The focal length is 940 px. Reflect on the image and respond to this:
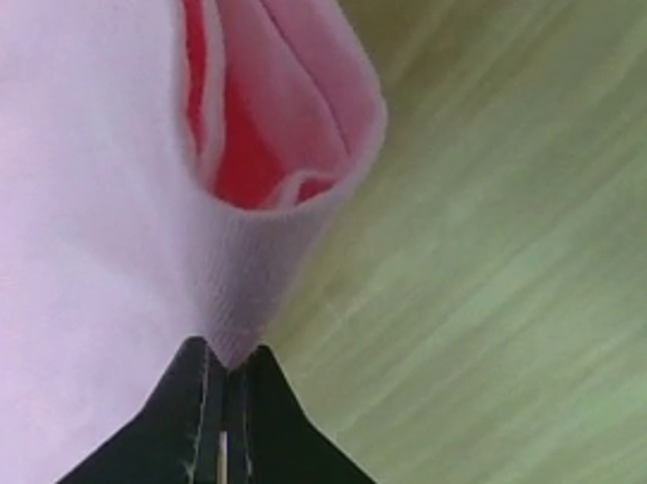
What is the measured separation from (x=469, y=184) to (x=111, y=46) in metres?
0.08

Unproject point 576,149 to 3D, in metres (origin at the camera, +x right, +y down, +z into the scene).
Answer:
(0.044, -0.016, 0.170)

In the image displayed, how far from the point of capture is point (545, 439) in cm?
20.6

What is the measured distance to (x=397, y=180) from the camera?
0.611ft

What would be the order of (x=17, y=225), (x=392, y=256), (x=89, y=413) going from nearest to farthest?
(x=392, y=256), (x=17, y=225), (x=89, y=413)

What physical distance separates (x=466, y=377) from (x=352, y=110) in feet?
0.22

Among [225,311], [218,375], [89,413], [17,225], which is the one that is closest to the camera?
[218,375]

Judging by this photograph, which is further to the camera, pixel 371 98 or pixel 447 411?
pixel 447 411

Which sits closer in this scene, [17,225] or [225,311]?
[225,311]

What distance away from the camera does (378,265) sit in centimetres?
19.8

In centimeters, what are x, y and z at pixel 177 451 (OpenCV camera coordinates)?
(-1.4, 2.1, 9.2)

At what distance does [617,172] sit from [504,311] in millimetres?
38

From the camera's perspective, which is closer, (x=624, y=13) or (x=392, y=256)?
(x=624, y=13)

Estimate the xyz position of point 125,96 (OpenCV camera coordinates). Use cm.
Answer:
(-4.1, -3.0, 18.9)

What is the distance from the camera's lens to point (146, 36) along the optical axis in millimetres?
179

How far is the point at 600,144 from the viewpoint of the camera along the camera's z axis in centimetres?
16.8

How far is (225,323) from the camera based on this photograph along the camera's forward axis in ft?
0.47

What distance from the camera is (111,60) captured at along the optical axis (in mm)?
186

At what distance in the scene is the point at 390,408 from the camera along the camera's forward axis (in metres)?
0.22

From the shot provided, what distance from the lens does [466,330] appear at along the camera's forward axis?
7.82 inches

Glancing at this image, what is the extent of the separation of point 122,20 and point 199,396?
0.317ft

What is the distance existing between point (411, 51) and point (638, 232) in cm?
5.2

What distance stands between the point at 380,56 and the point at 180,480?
0.11 m
